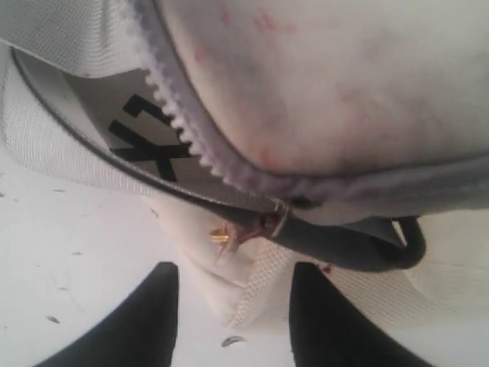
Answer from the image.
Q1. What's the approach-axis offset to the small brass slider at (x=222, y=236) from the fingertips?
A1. 0.047 meters

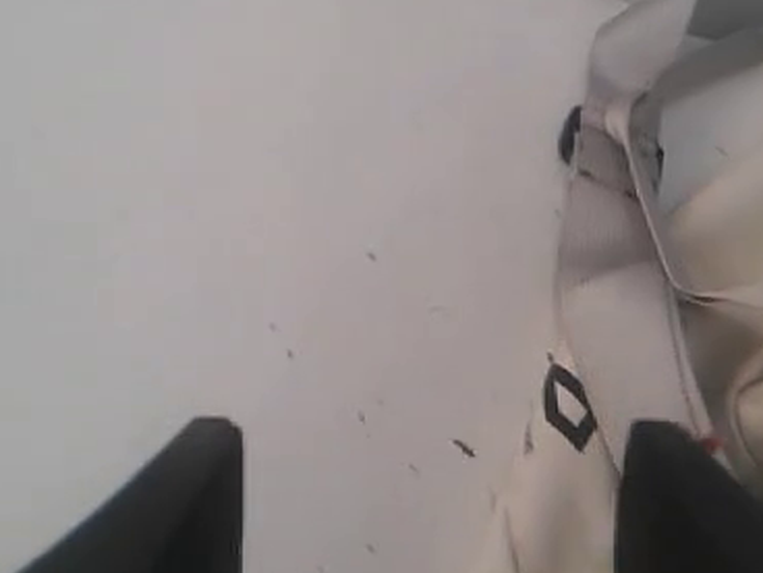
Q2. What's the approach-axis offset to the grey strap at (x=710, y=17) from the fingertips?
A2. 0.386 meters

